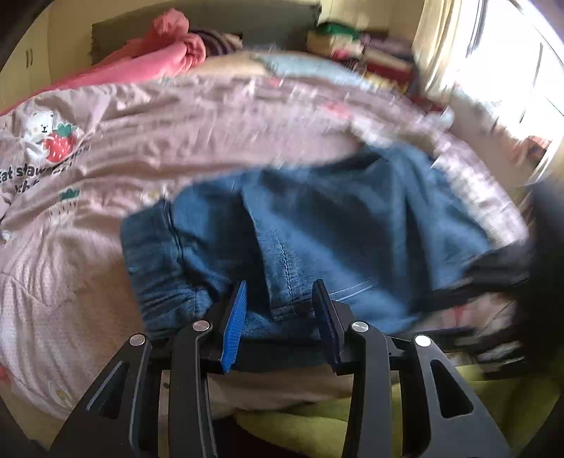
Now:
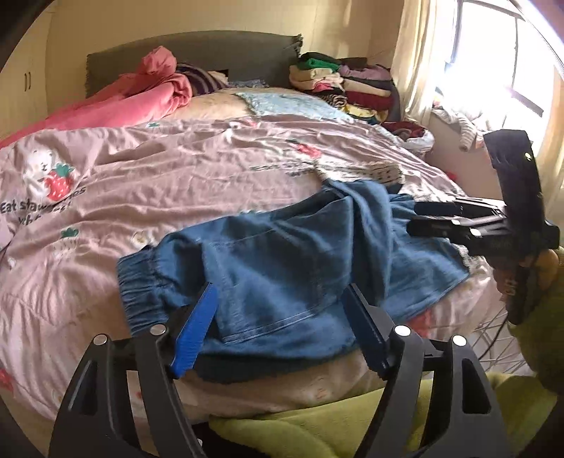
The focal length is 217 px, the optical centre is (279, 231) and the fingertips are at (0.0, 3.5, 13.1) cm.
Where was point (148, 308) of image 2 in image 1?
[163, 278]
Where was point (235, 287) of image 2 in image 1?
[289, 242]
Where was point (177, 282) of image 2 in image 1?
[201, 240]
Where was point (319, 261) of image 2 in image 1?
[369, 227]
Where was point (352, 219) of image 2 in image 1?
[401, 184]
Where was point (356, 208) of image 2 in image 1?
[403, 172]
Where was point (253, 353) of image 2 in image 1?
[300, 333]
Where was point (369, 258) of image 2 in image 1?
[420, 227]
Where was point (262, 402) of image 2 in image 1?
[300, 392]
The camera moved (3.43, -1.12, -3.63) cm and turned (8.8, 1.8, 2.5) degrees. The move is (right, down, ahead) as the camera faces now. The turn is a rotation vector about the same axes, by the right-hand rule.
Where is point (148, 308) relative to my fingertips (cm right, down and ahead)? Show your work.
Same point in image 1: (163, 278)
Lens distortion: too large to triangulate
Estimated depth ≈ 13.2 cm
Right of the camera ≈ -9.7 cm
Down from the camera ≈ 5.8 cm
From the fingertips = (right, down, depth) − fingertips = (-9.7, 5.8, 13.2) − (0.0, 3.5, 13.1) = (-9.7, 2.3, 0.1) cm
If I closed now, would that point be between the fingertips? no
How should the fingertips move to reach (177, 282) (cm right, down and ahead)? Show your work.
Same point in image 1: (201, 240)
Lens distortion: too large to triangulate
Estimated depth ≈ 15.8 cm
Right of the camera ≈ -8.3 cm
Down from the camera ≈ 4.2 cm
From the fingertips = (right, down, depth) − fingertips = (-8.3, 4.2, 15.8) − (0.0, 3.5, 13.1) = (-8.3, 0.7, 2.7) cm
If I closed now, would that point be between the fingertips? no
